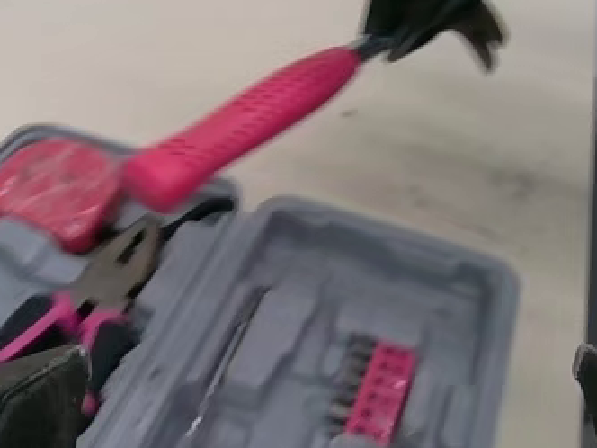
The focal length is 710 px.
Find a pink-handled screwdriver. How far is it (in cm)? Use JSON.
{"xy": [166, 171], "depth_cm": 23.0}
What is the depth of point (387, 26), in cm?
29.1
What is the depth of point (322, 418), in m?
0.261
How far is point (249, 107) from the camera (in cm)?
24.4
